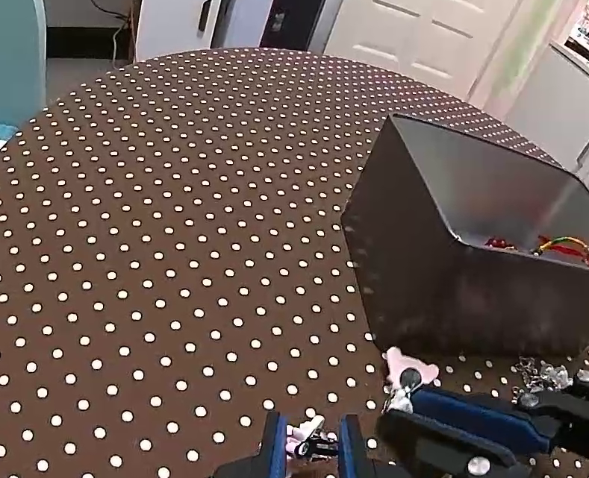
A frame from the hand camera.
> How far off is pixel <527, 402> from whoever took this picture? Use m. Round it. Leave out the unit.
0.14
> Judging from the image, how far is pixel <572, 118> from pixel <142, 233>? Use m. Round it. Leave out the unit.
1.24
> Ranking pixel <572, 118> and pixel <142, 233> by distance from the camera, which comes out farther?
pixel <572, 118>
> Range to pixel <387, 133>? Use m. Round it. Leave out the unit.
0.21
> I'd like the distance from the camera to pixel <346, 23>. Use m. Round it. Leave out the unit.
1.98
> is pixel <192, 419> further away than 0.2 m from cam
no
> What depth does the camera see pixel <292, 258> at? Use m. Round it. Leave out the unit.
0.22
